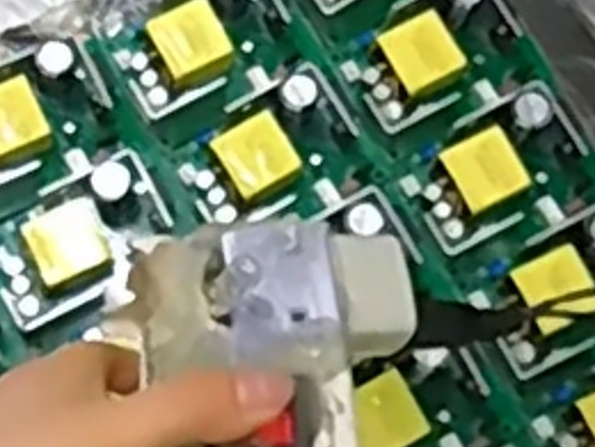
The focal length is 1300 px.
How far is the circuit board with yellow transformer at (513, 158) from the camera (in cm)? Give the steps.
Endpoints: (422, 223), (575, 125)
Real span ≈ 7.6 cm
Span in pixels = √((575 - 422)² + (223 - 125)²) = 182 px
Depth = focal length × real span / span in pixels = 1300 × 7.6 / 182 = 54.3 cm
